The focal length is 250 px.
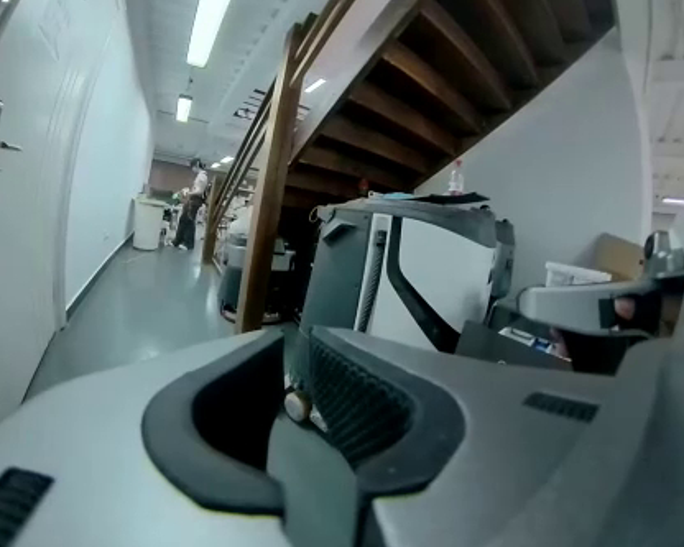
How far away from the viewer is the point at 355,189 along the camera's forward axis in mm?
1969

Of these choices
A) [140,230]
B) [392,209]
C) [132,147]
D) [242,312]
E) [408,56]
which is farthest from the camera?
[140,230]

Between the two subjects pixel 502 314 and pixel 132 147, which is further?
pixel 132 147

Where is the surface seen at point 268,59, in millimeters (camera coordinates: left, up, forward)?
(648, 2046, 1743)

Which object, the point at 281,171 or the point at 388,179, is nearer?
the point at 281,171

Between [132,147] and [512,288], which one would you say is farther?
[132,147]

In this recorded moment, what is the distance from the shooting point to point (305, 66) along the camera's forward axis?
1.146 metres

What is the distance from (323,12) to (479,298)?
5.536ft

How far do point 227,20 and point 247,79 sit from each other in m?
0.852

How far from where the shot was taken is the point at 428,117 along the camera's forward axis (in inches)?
57.49

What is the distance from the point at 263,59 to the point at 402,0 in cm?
174.6

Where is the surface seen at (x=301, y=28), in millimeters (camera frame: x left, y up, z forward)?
(211, 1662, 1161)

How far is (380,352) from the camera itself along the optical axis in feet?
0.314

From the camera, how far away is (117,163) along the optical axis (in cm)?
155.7

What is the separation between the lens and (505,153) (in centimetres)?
153.8

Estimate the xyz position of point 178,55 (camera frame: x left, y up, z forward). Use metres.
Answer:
(1.655, 2.221, 1.554)

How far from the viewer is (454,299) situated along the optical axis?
0.753 m

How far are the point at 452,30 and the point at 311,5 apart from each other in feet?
3.607

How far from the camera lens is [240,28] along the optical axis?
133.7 cm

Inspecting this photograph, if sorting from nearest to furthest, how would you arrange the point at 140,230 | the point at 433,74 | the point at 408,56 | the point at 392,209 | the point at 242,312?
the point at 392,209
the point at 408,56
the point at 433,74
the point at 242,312
the point at 140,230

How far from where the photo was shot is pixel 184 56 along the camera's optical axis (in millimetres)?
1596

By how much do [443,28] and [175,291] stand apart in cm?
276.2

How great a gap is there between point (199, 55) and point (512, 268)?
2.784 metres
